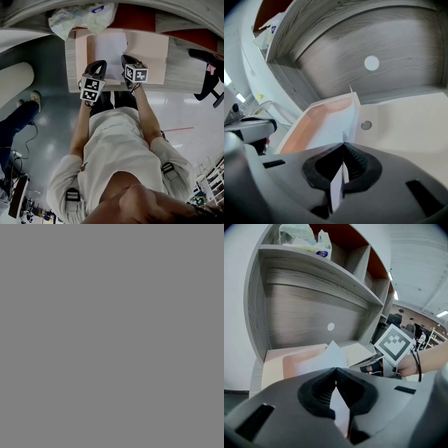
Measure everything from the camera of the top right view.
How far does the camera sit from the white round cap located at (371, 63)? 17 centimeters
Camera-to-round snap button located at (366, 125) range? 16 centimeters
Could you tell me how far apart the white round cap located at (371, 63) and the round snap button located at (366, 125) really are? 20 centimeters
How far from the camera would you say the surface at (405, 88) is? 16 centimeters
